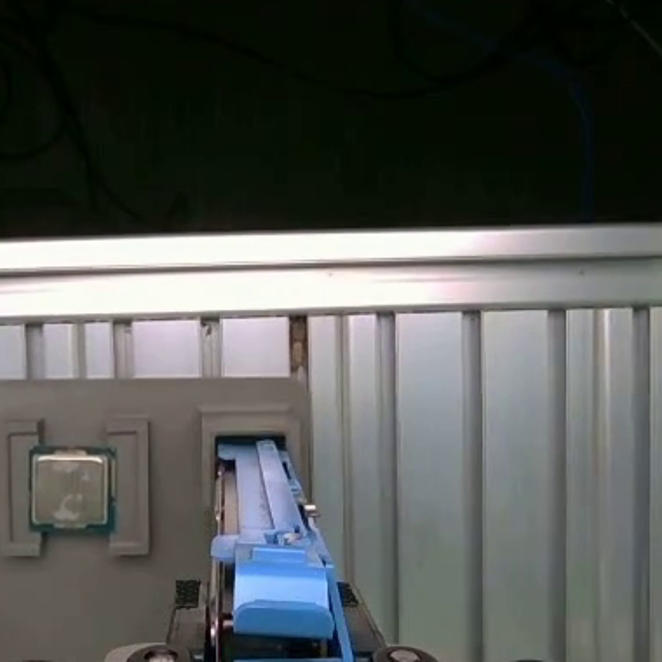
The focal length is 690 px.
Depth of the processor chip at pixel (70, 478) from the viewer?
11.6in
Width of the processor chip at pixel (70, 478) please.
1.3in
